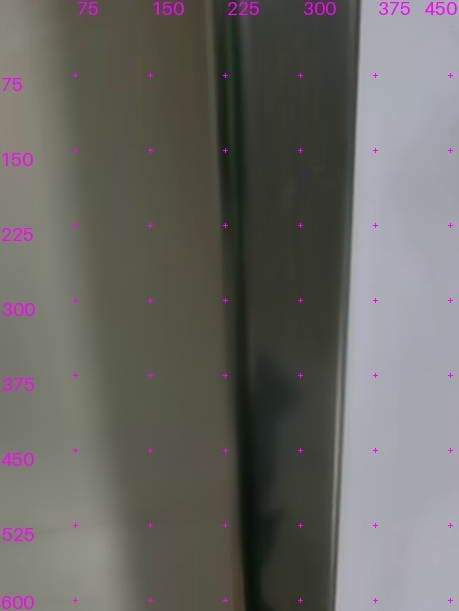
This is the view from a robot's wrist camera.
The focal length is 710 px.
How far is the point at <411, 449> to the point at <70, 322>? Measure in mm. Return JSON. {"estimate_mm": 67}
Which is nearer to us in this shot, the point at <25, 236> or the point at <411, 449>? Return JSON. {"estimate": "point at <25, 236>"}
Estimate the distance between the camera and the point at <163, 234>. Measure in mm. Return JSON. {"estimate_mm": 104}
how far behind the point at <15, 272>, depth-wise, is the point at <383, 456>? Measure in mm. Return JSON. {"estimate_mm": 28}
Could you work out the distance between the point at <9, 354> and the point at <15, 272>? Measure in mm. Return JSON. {"estimate_mm": 12}
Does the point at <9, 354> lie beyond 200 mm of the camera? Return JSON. {"estimate": false}
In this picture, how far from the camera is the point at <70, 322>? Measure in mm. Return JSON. {"estimate_mm": 105}
